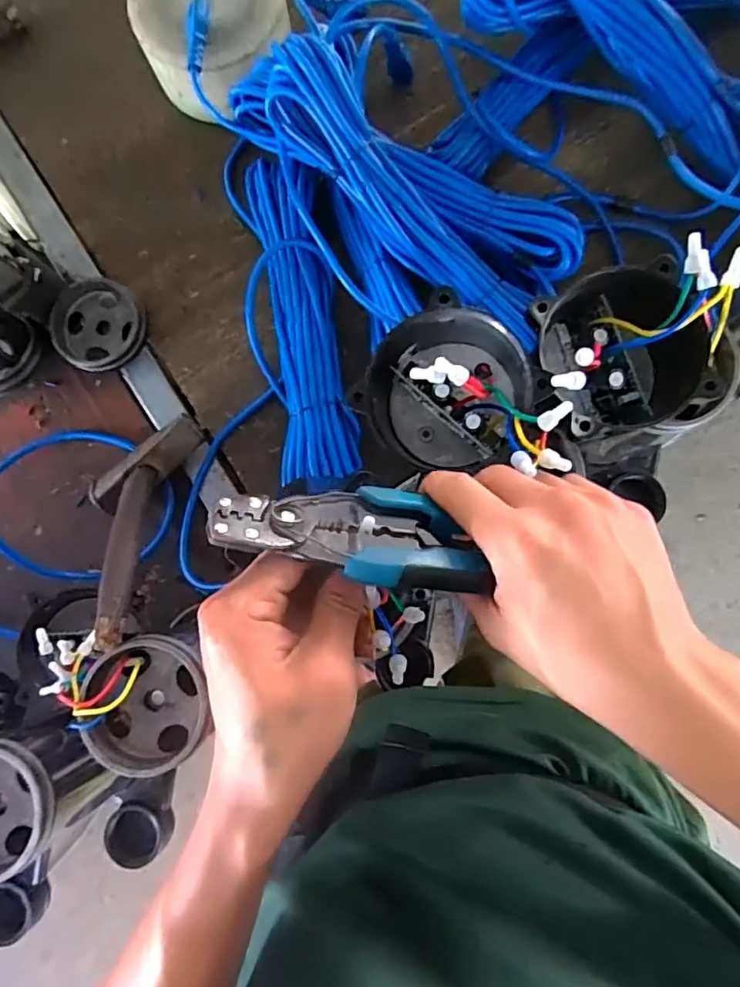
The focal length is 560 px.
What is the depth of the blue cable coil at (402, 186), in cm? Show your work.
Opposite edges: (232, 95), (529, 301)
True span: about 33.4 cm
Apparent span = sqrt((529 - 232)^2 + (301 - 95)^2) = 361 px
Distance = focal length * true span / apparent span = 560 * 33.4 / 361 = 51.8 cm
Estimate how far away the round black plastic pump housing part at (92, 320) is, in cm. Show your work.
Opposite edges: (48, 325), (147, 325)
True span: about 10.1 cm
Apparent span = 147 - 48 = 99 px
Distance = focal length * true span / apparent span = 560 * 10.1 / 99 = 57.1 cm
